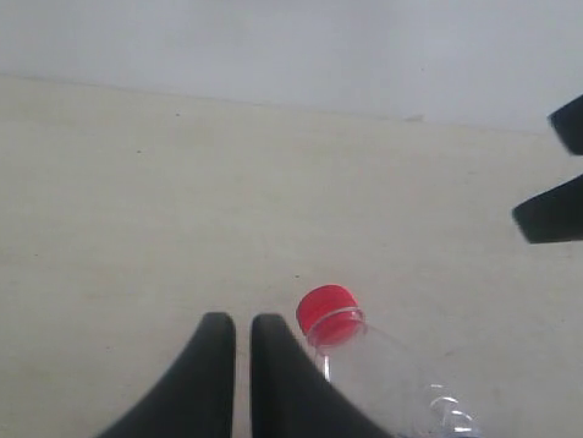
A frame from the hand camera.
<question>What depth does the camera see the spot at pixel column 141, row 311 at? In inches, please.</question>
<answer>15.5 inches</answer>
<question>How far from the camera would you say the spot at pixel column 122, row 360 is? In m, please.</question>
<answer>0.356 metres</answer>
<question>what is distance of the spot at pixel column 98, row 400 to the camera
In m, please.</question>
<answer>0.328 metres</answer>
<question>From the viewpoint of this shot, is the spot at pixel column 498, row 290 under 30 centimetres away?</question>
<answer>no</answer>
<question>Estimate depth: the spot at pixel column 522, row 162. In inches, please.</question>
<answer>29.2 inches</answer>
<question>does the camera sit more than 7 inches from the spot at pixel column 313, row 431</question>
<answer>no</answer>
